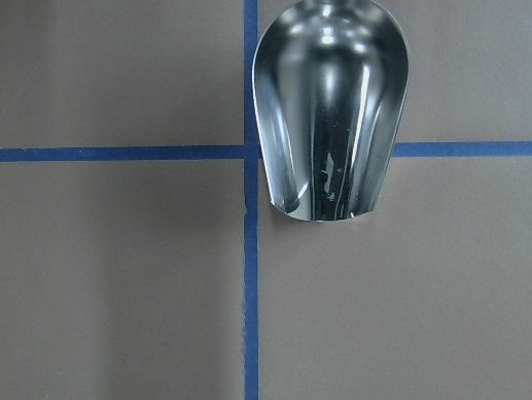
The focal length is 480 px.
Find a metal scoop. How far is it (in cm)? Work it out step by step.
Pixel: (330, 59)
Endpoints: (253, 74), (406, 74)
Apparent span = 406 - 253 = 153 px
Real span ≈ 9.5 cm
Distance = focal length * real span / apparent span = 480 * 9.5 / 153 = 29.8 cm
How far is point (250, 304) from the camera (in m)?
0.343
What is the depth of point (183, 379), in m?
0.346
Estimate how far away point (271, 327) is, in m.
0.341
